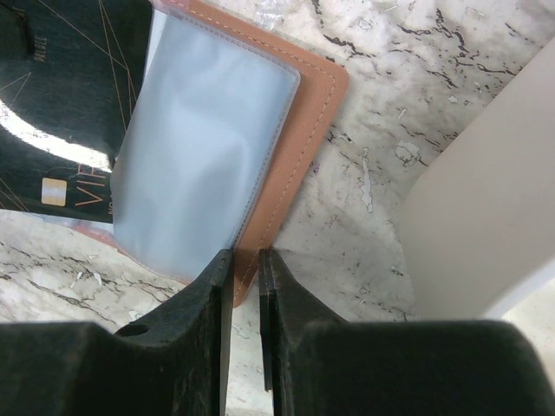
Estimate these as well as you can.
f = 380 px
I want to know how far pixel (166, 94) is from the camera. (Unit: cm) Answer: 13.0 cm.
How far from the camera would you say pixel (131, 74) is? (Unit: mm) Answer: 128 mm.
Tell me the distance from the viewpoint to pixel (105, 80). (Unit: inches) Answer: 5.0 in.
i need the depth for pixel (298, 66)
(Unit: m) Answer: 0.123 m.
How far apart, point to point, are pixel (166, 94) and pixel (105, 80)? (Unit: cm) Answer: 2.2 cm.
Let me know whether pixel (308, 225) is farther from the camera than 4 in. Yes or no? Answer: Yes.
